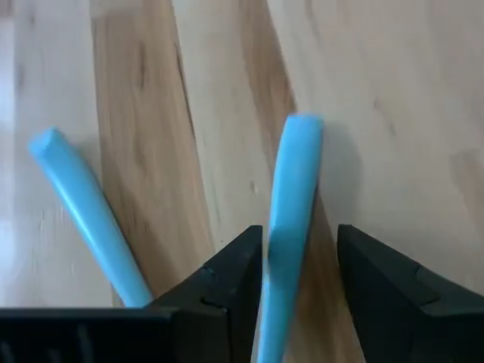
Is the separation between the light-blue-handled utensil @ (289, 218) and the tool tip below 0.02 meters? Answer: yep
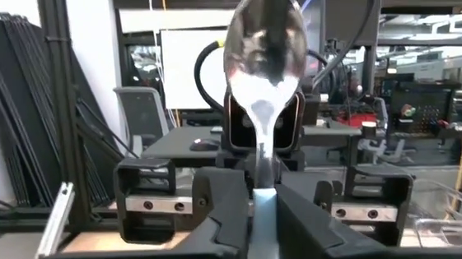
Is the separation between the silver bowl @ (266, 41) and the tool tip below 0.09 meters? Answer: yep
